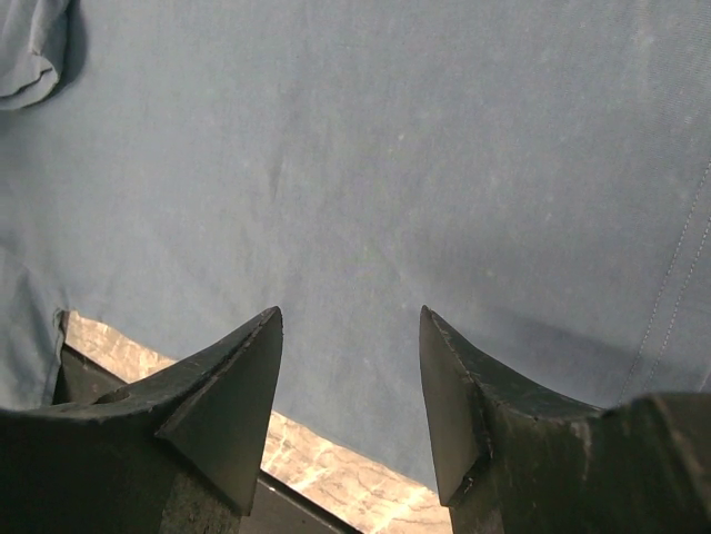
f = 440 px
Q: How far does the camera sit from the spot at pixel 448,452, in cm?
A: 9.4 cm
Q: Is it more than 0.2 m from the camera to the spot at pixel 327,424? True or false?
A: True
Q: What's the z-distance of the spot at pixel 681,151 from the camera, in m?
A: 0.148 m
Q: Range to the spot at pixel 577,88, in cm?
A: 15.8 cm
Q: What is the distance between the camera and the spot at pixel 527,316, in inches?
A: 7.1 in
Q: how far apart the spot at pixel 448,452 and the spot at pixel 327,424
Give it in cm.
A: 16.0 cm
